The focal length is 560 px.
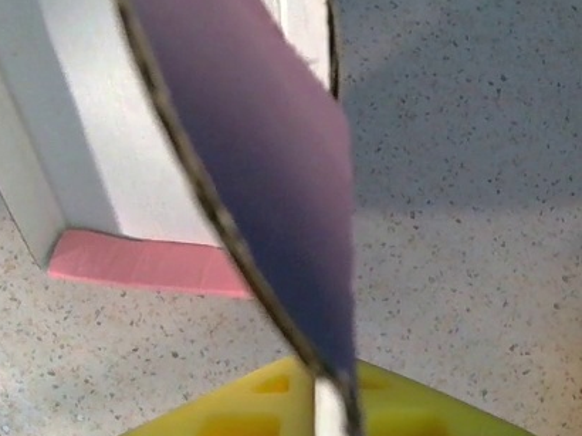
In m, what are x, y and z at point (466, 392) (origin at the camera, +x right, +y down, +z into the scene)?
(0.103, 0.102, 0.329)

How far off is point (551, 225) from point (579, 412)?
112mm

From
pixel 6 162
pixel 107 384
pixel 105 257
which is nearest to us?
pixel 6 162

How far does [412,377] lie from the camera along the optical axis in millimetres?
330

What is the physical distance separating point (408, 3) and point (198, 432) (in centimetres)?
33.1

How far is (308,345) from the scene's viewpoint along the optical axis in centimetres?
4.5

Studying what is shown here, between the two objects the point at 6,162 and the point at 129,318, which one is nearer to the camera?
the point at 6,162

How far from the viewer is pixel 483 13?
0.345m

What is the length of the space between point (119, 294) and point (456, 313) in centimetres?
19.9

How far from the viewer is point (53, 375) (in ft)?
1.078

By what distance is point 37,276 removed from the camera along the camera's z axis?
33.3cm

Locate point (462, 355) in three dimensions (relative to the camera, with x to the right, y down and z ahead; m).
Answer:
(0.101, 0.081, 0.331)

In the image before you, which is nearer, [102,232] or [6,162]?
[6,162]

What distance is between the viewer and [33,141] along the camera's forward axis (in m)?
0.258

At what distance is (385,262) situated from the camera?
1.096 ft

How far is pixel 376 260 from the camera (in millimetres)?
334

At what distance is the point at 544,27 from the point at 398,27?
96 millimetres

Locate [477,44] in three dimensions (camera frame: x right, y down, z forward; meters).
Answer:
(0.119, -0.111, 0.344)

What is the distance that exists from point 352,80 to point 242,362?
0.183 m

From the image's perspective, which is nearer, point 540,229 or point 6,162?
point 6,162

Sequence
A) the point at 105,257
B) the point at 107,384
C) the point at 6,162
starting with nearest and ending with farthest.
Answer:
1. the point at 6,162
2. the point at 105,257
3. the point at 107,384

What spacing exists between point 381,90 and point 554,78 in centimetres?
11.3

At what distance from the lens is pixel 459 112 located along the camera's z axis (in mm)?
341
